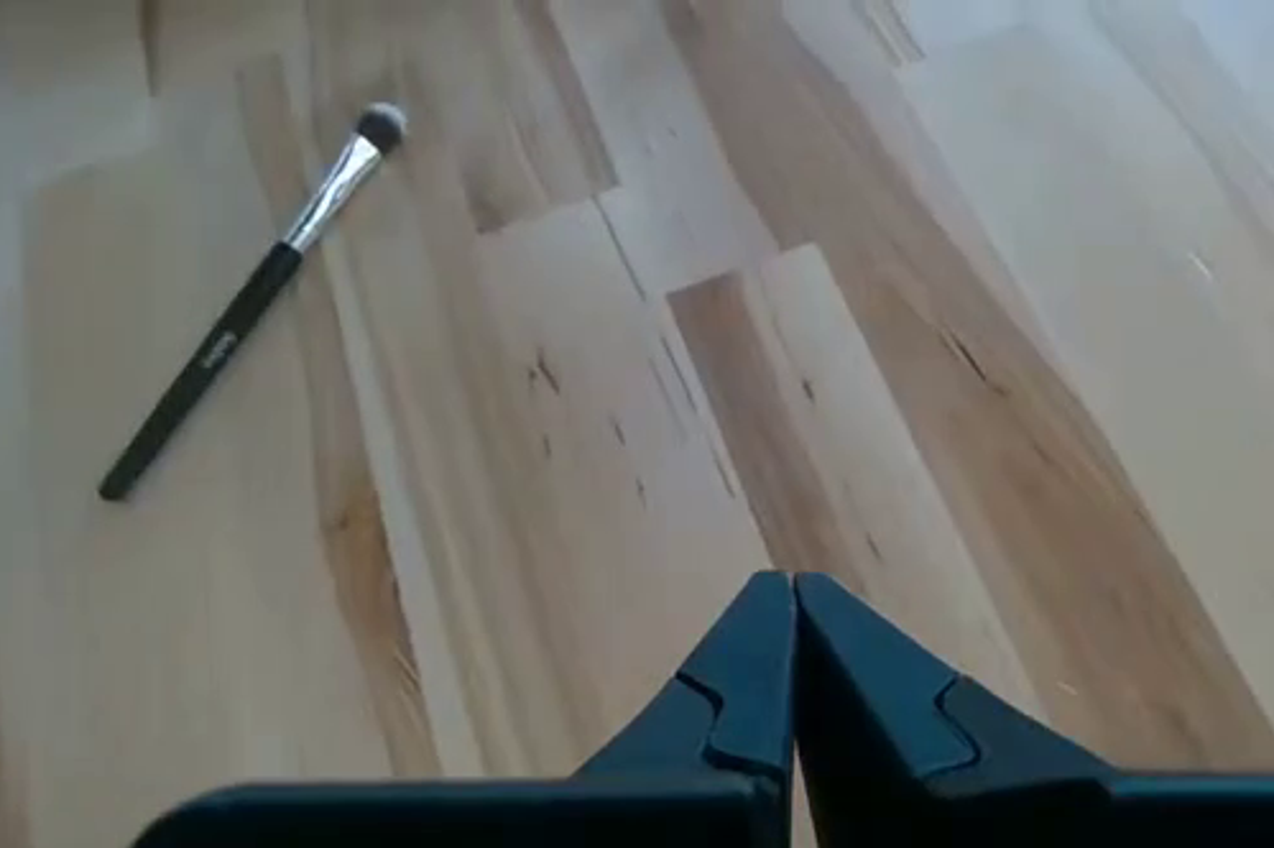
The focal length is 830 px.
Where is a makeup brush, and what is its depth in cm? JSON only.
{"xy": [381, 128], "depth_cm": 24.8}
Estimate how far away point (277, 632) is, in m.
0.201
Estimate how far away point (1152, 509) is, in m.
0.195
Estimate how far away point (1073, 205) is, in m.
0.226
